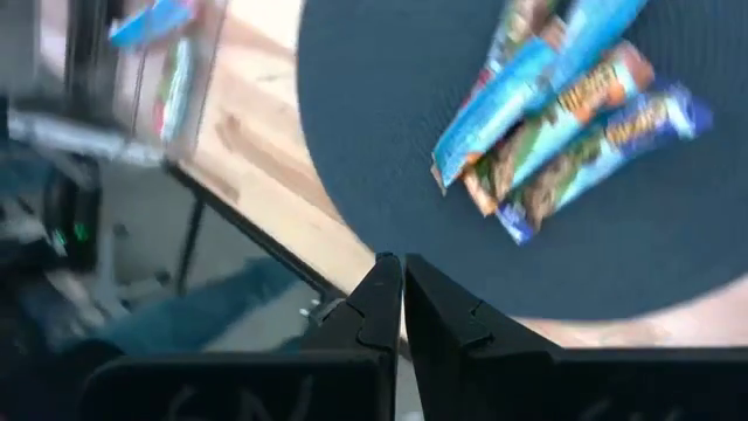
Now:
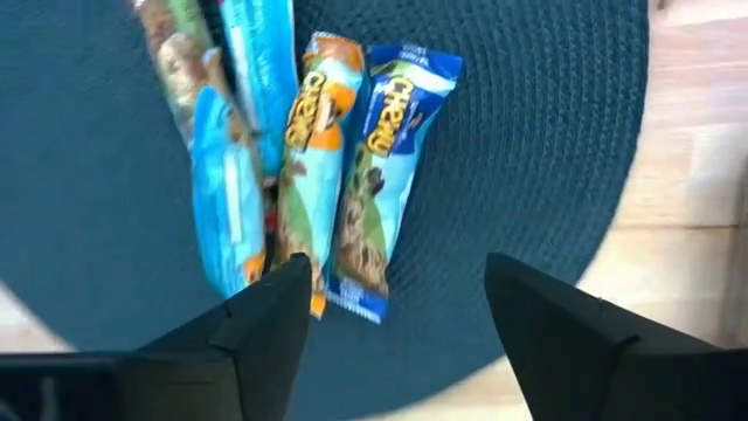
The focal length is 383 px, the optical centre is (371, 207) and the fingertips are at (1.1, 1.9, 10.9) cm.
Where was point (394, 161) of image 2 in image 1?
[615, 155]
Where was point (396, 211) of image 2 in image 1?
[587, 184]
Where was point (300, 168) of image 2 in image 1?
[552, 120]
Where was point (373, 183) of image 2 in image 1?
[590, 157]
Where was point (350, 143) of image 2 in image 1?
[592, 123]
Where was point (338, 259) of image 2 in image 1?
[524, 189]
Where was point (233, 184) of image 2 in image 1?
[511, 106]
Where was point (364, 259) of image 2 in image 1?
[543, 198]
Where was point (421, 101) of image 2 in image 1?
[662, 127]
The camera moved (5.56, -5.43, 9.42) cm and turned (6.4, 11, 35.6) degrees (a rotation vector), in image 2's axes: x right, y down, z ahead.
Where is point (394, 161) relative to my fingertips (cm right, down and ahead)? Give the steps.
Match in image 1: (615, 155)
Lens distortion: small
Without the rotation = (615, 155) rotated by (-6.4, -11, -35.6) degrees = (468, 101)
Disparity in x = 468 − 394 = 74 px
Pixels from centre = 468 − 371 = 97 px
Depth = (focal length × move right − pixels from centre × move ahead) / disparity = (383 × 5.56 − 97 × 9.42) / 74 = (2129.48 − 913.74) / 74 = 1215.74 / 74 = 16.4 cm
Right of the camera = (x − centre x) × depth / focal length = (394 − 371) × 16.4 / 383 = 1.0 cm
Down from the camera = (y − centre y) × depth / focal length = (161 − 207) × 16.4 / 383 = -2.0 cm
From the fingertips = (right, down, depth) − fingertips = (1.0, -2.0, 16.4) − (1.1, 1.9, 10.9) = (-0.1, -3.9, 5.5) cm
Between the fingers? no
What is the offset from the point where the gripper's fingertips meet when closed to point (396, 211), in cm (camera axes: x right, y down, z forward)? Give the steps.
Match in image 1: (587, 184)
Lens distortion: small
Without the rotation = (587, 184) rotated by (-6.4, -11, -35.6) degrees = (465, 135)
Disparity in y = 135 − 211 = -76 px
Pixels from centre = 135 − 207 = -72 px
Depth = (focal length × move down − pixels from centre × move ahead) / disparity = (383 × (-5.43) − (-72) × 9.42) / (-76) = (-2079.69 − (-678.24)) / (-76) = -1401.45 / (-76) = 18.4 cm
Right of the camera = (x − centre x) × depth / focal length = (396 − 371) × 18.4 / 383 = 1.2 cm
Down from the camera = (y − centre y) × depth / focal length = (211 − 207) × 18.4 / 383 = 0.2 cm
From the fingertips = (right, down, depth) − fingertips = (1.2, 0.2, 18.4) − (1.1, 1.9, 10.9) = (0.1, -1.7, 7.5) cm
Between the fingers? no
